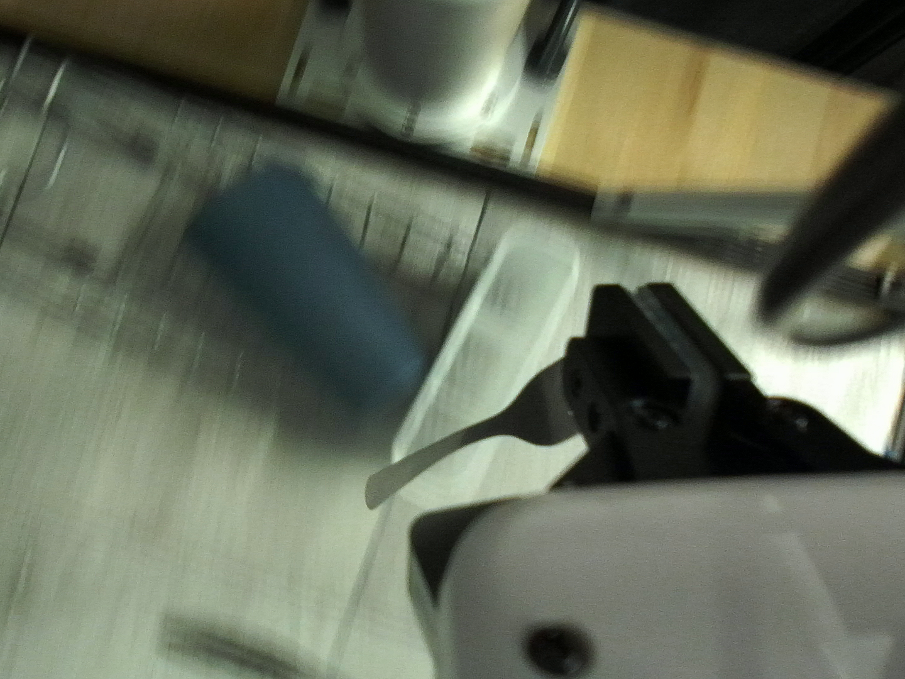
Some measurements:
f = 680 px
the blue cup actual length: 6 inches
